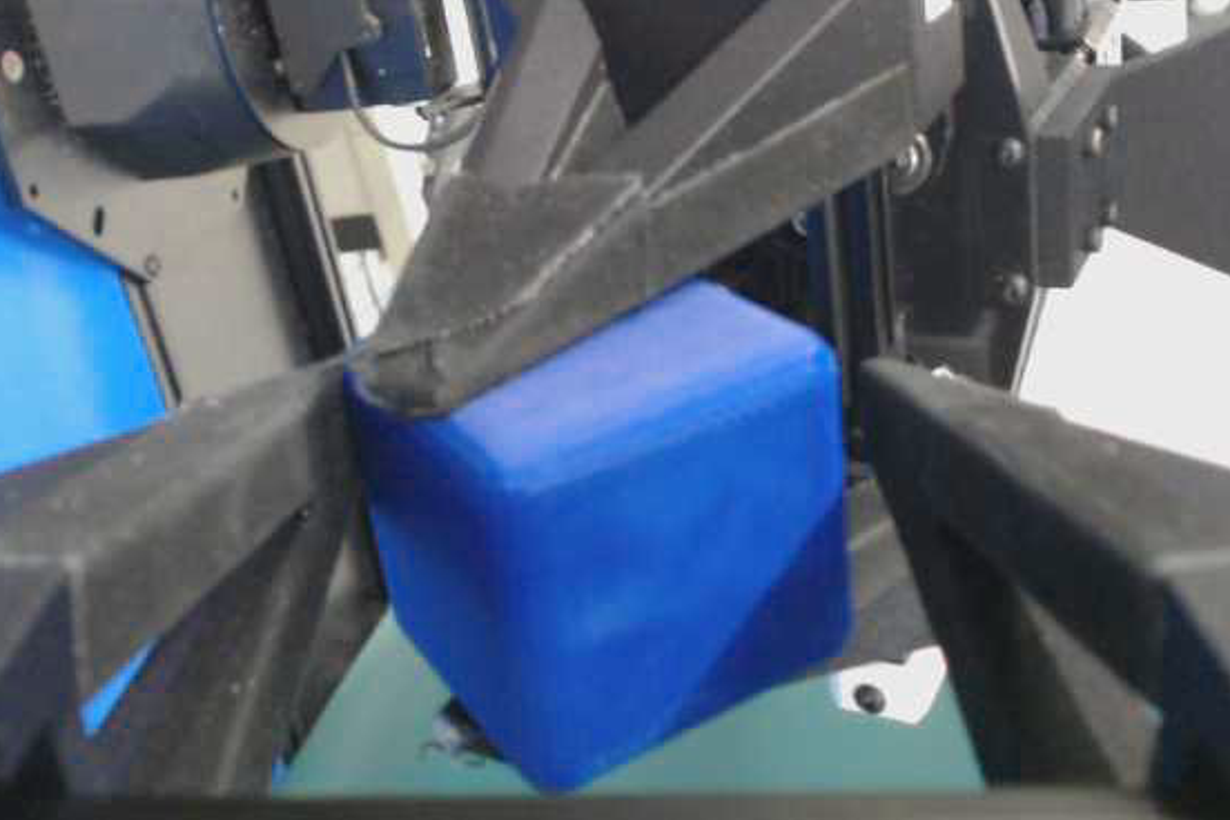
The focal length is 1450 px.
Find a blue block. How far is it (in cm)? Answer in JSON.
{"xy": [611, 544], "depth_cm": 13.0}
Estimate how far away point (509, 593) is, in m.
0.13
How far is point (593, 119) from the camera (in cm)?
18.1
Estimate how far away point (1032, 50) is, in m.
0.23
